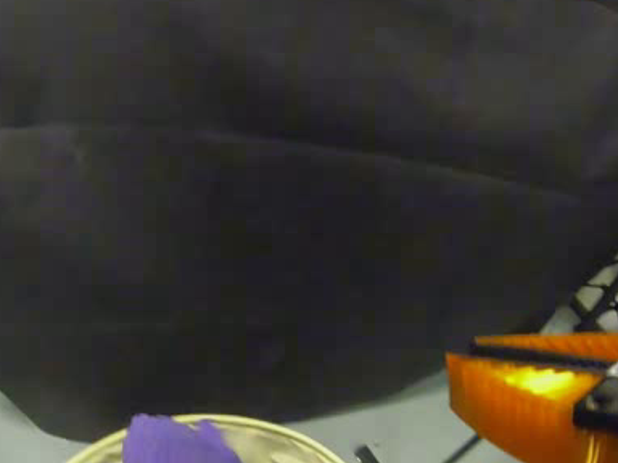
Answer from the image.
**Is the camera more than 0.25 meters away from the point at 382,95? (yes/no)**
Yes.

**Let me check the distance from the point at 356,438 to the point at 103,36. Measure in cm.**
93.7 centimeters.

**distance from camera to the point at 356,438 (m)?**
0.981 meters.

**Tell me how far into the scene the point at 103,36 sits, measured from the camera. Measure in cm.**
38.2 centimeters.

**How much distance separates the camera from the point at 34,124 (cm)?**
40.1 centimeters.

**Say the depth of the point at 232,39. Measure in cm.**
41.2 centimeters.

